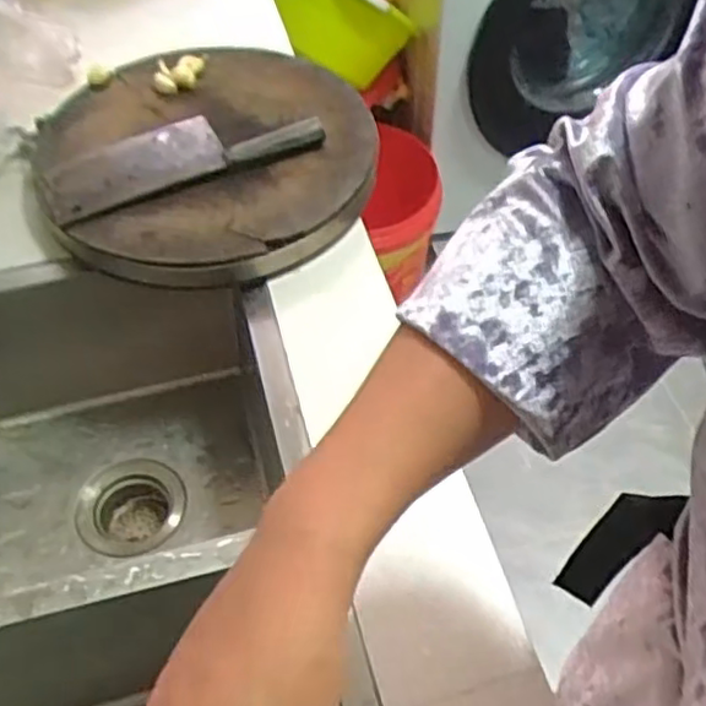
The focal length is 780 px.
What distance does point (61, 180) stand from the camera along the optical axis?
0.756m

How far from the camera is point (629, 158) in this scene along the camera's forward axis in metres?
0.306

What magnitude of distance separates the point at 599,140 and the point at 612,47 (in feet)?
5.173

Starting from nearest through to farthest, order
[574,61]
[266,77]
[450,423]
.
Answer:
[450,423], [266,77], [574,61]

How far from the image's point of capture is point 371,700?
20.09 inches

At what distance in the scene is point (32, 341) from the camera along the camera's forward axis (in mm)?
797

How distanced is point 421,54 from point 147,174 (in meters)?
0.914

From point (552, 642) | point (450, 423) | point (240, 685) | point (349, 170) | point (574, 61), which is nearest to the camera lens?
point (240, 685)

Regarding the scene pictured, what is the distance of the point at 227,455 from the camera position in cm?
83.0

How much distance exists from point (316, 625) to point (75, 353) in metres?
0.602

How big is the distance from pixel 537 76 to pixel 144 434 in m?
1.143

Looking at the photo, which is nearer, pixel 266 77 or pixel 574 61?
pixel 266 77

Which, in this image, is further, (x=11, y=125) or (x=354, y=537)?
(x=11, y=125)

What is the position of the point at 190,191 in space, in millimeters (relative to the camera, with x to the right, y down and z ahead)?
(-152, -151, 739)

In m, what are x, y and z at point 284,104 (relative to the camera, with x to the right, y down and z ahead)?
(-0.073, -0.265, 0.841)

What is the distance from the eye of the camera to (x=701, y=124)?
27.8 centimetres

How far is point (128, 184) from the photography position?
2.475ft

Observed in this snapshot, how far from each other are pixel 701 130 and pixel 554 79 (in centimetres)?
143.7

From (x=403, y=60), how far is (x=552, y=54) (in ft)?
0.986

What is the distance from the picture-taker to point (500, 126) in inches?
62.62

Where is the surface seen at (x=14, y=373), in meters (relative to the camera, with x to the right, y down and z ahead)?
(-0.351, 0.021, 0.814)

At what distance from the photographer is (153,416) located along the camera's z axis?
0.858m

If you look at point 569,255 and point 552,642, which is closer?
point 569,255
